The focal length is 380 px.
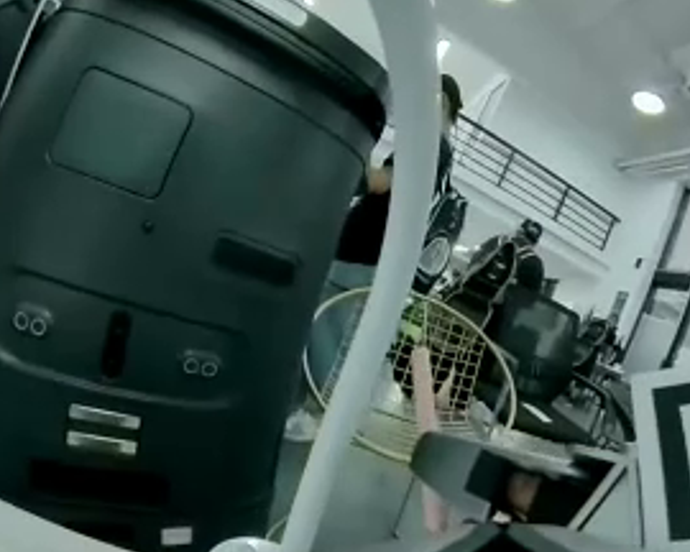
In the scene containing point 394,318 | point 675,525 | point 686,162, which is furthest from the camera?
point 686,162

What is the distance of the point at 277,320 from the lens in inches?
23.90

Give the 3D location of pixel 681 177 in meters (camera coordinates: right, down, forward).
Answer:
(5.107, -1.854, 4.573)

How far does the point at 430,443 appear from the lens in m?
0.185

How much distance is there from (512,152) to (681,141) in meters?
2.808

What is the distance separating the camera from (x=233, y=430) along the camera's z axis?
0.602 meters

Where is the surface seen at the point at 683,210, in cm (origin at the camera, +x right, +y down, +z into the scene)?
(525.0, -131.2, 462.8)

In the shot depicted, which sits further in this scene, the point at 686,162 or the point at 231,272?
the point at 686,162

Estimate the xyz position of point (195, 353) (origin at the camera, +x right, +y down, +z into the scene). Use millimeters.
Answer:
(-211, 102, 558)

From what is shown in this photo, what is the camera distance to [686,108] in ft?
13.430

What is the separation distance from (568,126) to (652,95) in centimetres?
158.9

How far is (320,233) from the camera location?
0.621 metres

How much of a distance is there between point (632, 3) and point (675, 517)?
230.86 inches

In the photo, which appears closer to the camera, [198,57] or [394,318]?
[394,318]

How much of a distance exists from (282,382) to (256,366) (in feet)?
0.207

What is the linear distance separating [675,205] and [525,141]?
9.021 ft

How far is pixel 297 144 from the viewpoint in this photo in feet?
1.857

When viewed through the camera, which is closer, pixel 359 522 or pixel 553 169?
pixel 359 522

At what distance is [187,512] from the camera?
0.579 meters

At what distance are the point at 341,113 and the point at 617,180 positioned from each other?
712.7 centimetres

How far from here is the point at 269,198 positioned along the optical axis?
56.4 cm

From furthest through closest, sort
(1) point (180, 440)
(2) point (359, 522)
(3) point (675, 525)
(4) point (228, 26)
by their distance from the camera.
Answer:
(2) point (359, 522)
(1) point (180, 440)
(4) point (228, 26)
(3) point (675, 525)

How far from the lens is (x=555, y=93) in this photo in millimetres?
5580
